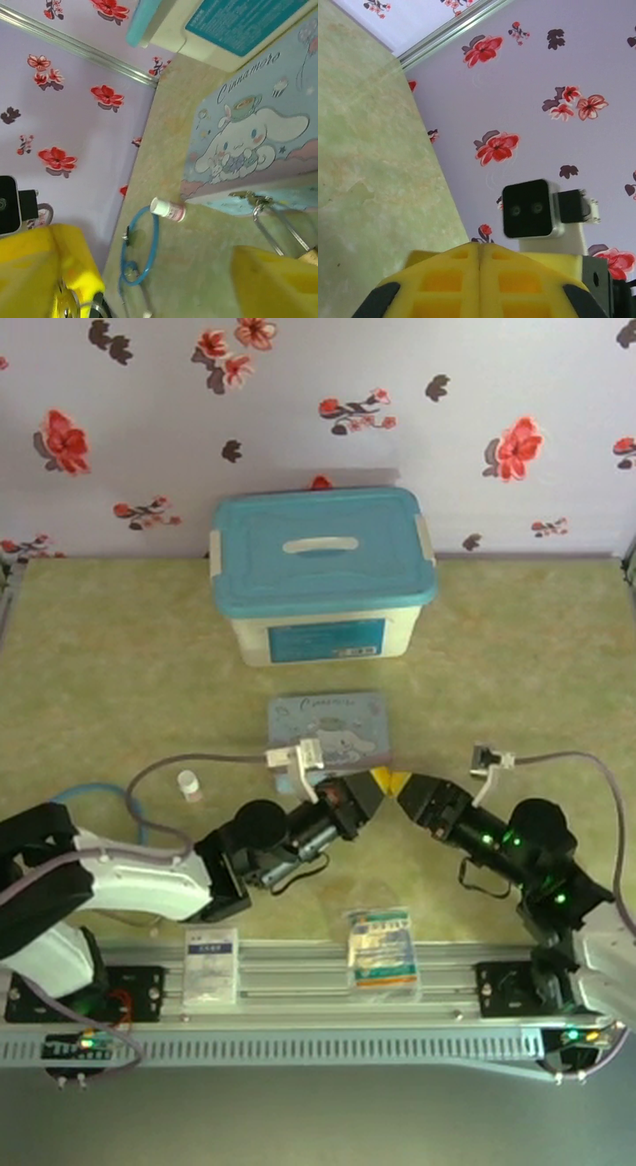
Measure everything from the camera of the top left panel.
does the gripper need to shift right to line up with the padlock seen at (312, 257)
Yes
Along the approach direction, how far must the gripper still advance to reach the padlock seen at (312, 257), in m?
0.079 m
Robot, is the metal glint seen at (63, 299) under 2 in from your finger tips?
Yes
